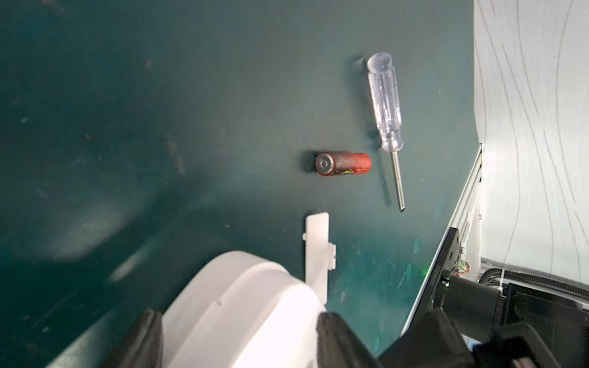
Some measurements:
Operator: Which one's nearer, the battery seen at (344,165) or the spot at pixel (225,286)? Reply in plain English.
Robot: Between the spot at pixel (225,286) and the battery seen at (344,165), the nearer to the camera turns out to be the spot at pixel (225,286).
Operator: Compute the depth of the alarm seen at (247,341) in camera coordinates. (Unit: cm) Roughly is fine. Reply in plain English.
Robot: Relative to the camera, the alarm seen at (247,341) sits at a depth of 10 cm.
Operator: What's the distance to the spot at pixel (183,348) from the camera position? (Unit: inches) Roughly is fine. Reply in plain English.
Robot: From the viewpoint of this photo, the spot at pixel (183,348) is 4 in away.
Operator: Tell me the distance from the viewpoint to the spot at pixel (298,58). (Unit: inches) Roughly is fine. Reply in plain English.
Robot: Measured from the camera, the spot at pixel (298,58) is 6 in away.
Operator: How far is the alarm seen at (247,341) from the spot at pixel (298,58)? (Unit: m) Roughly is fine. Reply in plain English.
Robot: The straight-line distance between the alarm seen at (247,341) and the spot at pixel (298,58) is 0.13 m.
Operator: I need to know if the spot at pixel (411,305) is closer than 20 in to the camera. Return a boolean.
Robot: true
